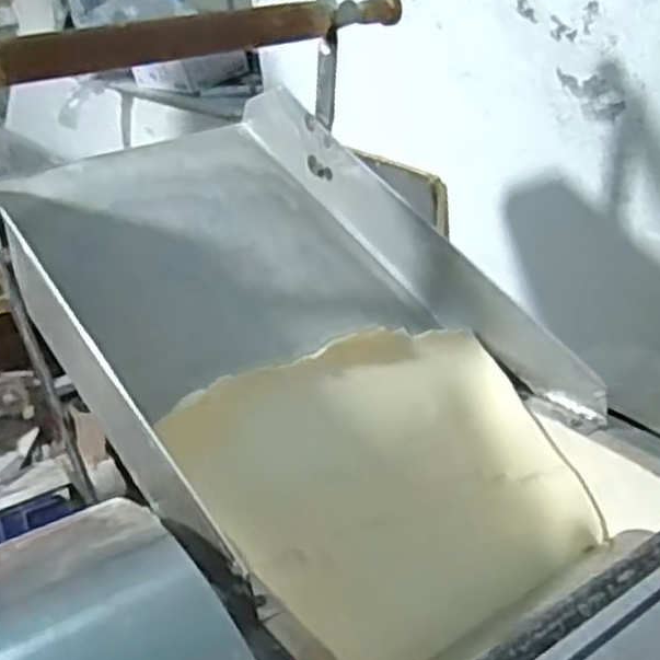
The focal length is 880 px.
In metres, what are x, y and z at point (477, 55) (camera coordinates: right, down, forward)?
(0.170, -0.316, 0.986)

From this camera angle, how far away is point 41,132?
2.459 m

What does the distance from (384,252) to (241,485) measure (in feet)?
0.912

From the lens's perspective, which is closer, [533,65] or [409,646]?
[409,646]

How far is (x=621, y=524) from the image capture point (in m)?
0.595

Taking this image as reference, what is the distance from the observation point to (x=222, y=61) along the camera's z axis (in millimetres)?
1512

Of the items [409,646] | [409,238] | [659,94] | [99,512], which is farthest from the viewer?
[659,94]

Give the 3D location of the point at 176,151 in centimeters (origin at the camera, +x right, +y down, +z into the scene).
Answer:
(-14.5, -17.1, 83.9)

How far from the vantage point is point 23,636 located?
0.413 m

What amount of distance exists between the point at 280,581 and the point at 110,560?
123mm

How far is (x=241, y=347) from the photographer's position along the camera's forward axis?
0.652m

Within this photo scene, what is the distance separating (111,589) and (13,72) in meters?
0.357

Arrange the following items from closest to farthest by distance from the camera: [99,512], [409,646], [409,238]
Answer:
[99,512]
[409,646]
[409,238]

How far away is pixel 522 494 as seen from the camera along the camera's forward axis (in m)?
0.626

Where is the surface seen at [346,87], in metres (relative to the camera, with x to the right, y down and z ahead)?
(0.022, -0.321, 1.143)

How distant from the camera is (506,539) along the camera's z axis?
61.2 cm

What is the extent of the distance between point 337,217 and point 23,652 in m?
0.477

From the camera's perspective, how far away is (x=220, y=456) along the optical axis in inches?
22.36

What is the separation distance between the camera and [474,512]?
620 millimetres

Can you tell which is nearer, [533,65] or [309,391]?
[309,391]

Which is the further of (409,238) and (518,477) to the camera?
(409,238)

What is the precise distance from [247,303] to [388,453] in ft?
0.548

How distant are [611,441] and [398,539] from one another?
16.1cm
